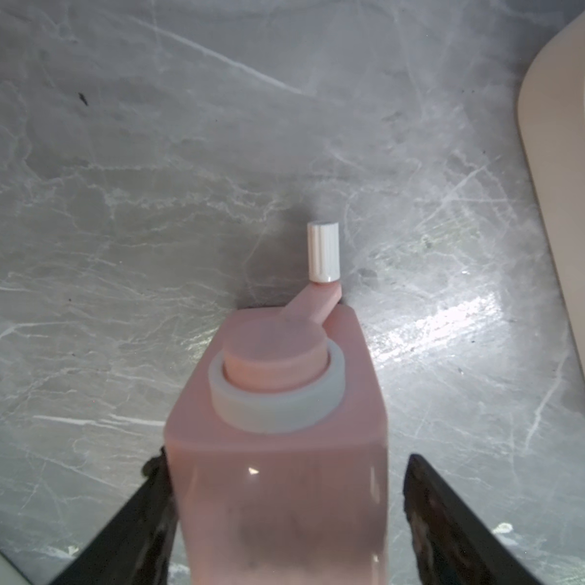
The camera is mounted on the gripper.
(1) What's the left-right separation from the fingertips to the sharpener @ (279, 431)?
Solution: Left: 0.004 metres.
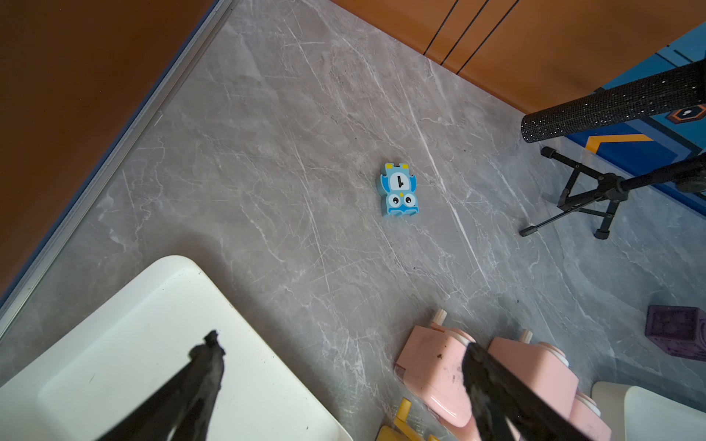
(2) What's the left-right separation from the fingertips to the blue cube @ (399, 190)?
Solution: Right: 0.074 metres.
